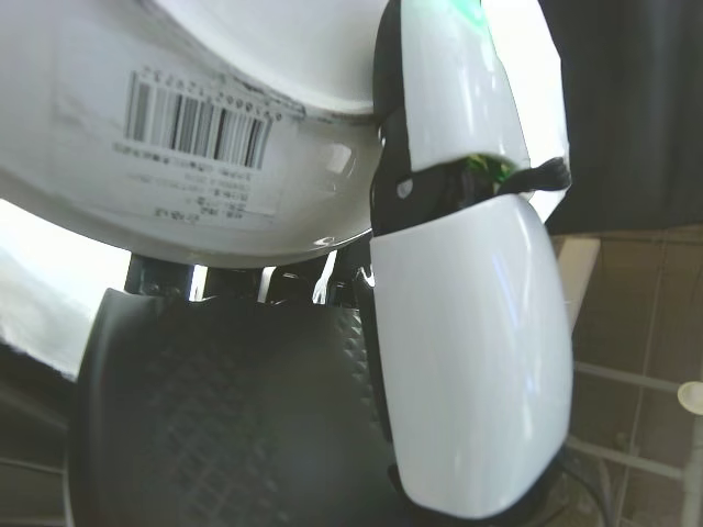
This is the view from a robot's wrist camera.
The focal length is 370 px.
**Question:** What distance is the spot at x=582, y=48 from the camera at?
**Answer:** 68.1 cm

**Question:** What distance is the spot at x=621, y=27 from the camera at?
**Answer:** 62.7 cm

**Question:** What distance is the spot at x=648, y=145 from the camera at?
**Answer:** 71.0 cm

